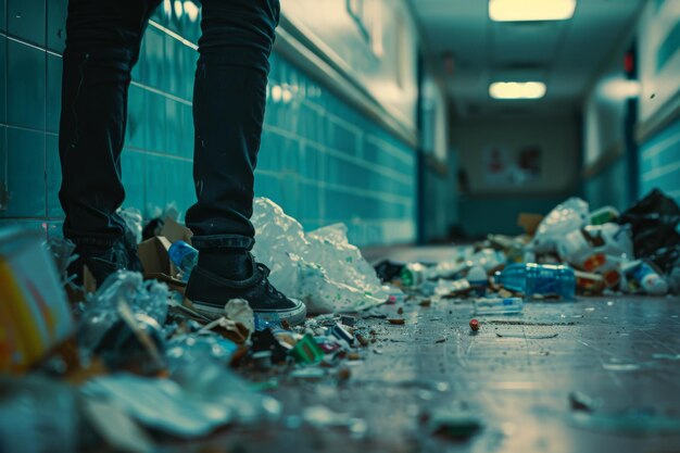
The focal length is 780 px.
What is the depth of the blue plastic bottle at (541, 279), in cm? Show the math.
Edge pixels: (497, 277), (576, 283)
Physical size: about 27.7 cm
Size in the image = sqrt((576 - 497)^2 + (283 - 277)^2) = 79 px
Distance = focal length * physical size / size in the image = 780 * 27.7 / 79 = 273.5 cm
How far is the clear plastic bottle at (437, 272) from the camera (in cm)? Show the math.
Edge pixels: (401, 274), (469, 267)
Physical size: about 27.2 cm
Size in the image = sqrt((469 - 401)^2 + (274 - 267)^2) = 68 px
Distance = focal length * physical size / size in the image = 780 * 27.2 / 68 = 312.0 cm
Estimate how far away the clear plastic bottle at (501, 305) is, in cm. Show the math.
Edge pixels: (474, 306), (523, 305)
Physical size: about 14.2 cm
Size in the image = sqrt((523 - 474)^2 + (306 - 305)^2) = 49 px
Distance = focal length * physical size / size in the image = 780 * 14.2 / 49 = 226.0 cm
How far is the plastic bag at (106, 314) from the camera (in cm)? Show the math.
Edge pixels: (82, 312), (168, 312)
Physical size: about 14.8 cm
Size in the image = 168 - 82 = 86 px
Distance = focal length * physical size / size in the image = 780 * 14.8 / 86 = 134.2 cm
